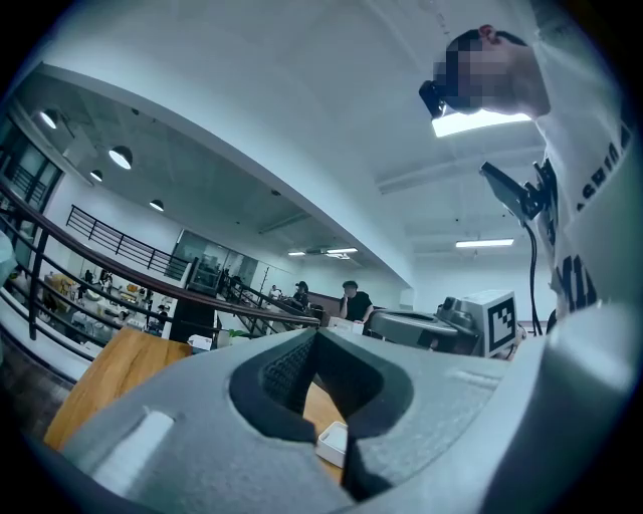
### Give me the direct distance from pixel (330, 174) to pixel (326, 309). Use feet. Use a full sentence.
The 3D distance between pixel (330, 174) and pixel (326, 309) comes to 15.4 feet.

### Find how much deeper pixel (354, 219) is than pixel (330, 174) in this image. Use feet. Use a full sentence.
Taking pixel (330, 174) as the reference, pixel (354, 219) is farther away by 1.0 feet.

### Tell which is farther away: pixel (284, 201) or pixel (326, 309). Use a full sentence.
Depth comparison of pixel (284, 201) and pixel (326, 309): the farther is pixel (326, 309).

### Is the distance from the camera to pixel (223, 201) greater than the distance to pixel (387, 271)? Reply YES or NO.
YES

